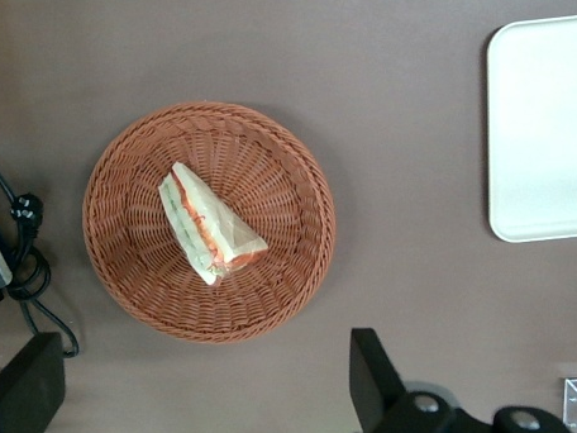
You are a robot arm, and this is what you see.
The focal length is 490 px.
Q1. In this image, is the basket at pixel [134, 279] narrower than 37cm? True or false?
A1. True

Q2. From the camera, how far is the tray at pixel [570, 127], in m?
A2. It's 0.582m away.

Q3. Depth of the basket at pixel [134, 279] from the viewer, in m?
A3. About 0.606m from the camera.

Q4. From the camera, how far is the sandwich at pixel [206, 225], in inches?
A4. Estimated at 20.5in.

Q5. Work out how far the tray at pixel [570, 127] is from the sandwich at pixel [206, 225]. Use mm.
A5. About 443mm apart.

